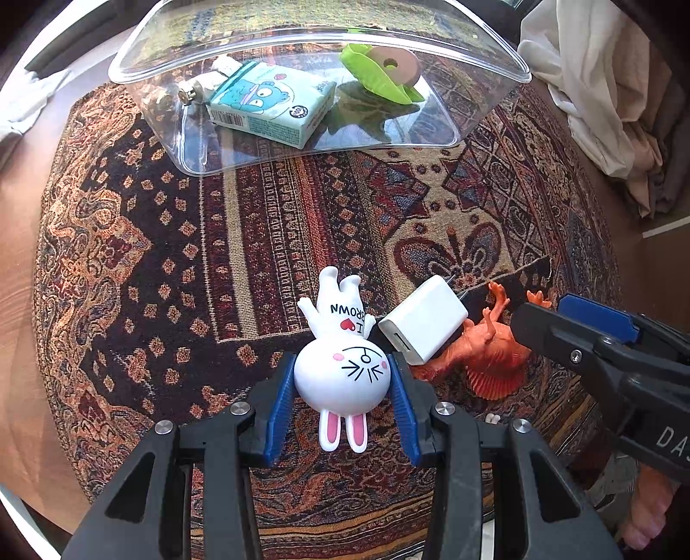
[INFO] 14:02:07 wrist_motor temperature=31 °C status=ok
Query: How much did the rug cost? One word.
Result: Unknown
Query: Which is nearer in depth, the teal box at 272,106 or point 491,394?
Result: the teal box at 272,106
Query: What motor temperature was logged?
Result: 31 °C
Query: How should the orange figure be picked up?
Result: Grip it gently around its body, avoiding the thin protruding parts.
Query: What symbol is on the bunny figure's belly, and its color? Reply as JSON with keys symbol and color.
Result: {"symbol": "heart", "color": "red"}
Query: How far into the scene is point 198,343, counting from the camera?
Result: 4.9 inches
